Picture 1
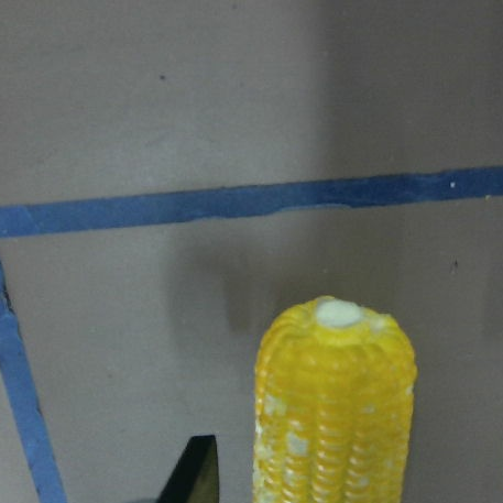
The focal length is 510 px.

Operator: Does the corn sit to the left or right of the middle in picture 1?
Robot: Right.
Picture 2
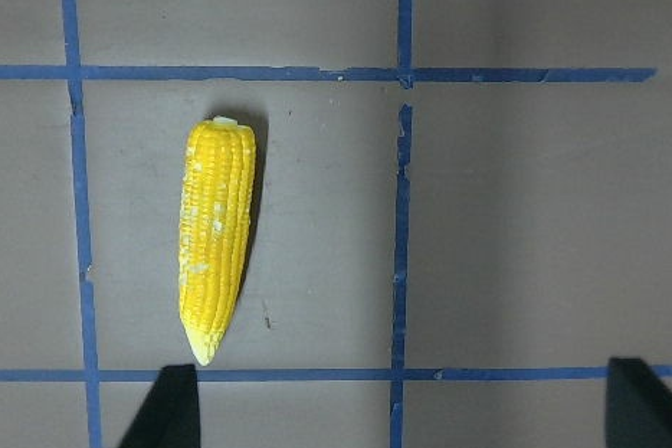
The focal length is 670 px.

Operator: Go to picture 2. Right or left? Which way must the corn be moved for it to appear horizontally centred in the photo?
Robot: Right.
